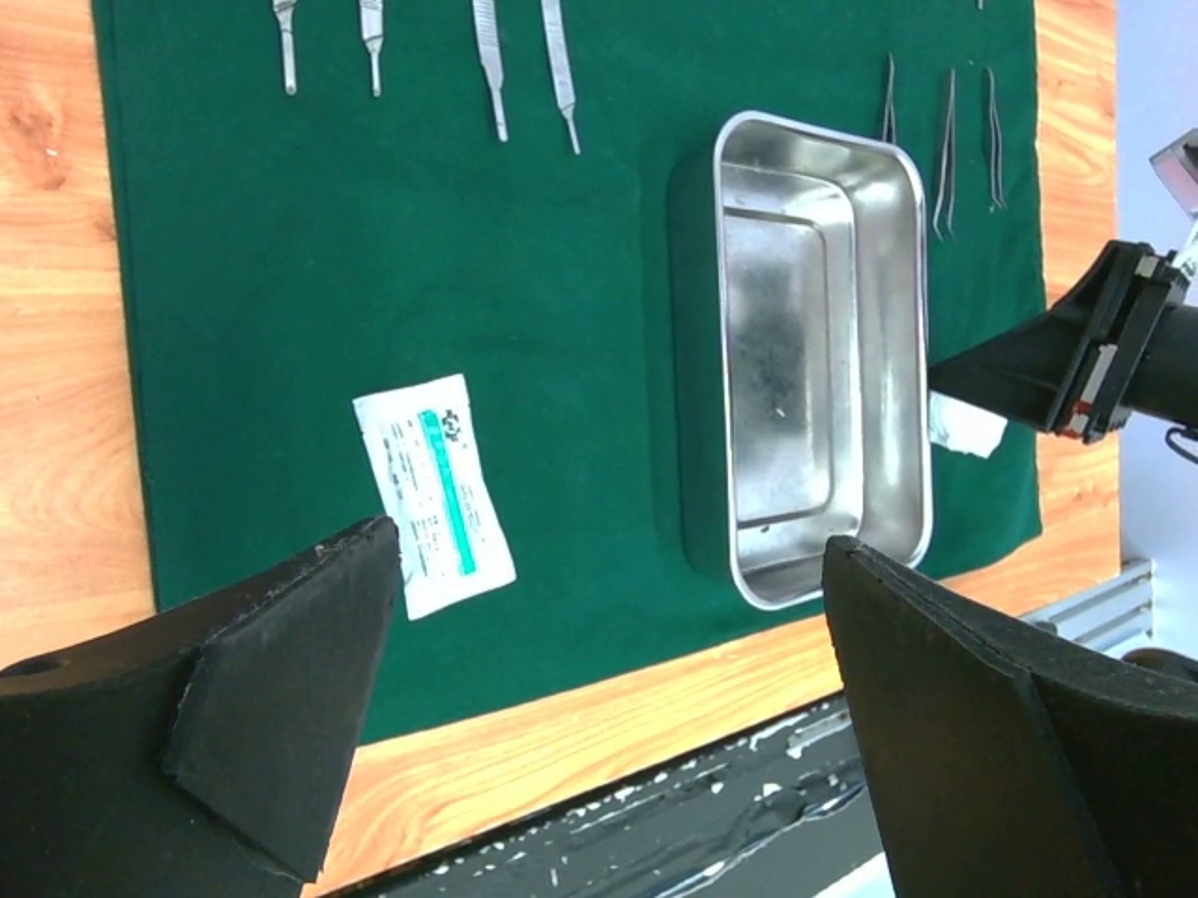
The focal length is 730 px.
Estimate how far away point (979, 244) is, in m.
0.521
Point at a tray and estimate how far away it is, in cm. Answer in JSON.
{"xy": [796, 223], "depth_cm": 42.0}
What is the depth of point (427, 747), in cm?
31.0
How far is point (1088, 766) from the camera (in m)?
0.066
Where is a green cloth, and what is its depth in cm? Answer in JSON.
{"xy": [330, 244], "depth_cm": 28.0}
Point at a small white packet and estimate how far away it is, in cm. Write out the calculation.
Pixel: (418, 431)
Endpoints: (408, 387), (463, 599)
Size in pixels = √((463 − 408)² + (599 − 387)²) = 219 px
Real size ≈ 9.2 cm
Depth = focal length × real size / size in pixels = 730 × 9.2 / 219 = 30.7 cm
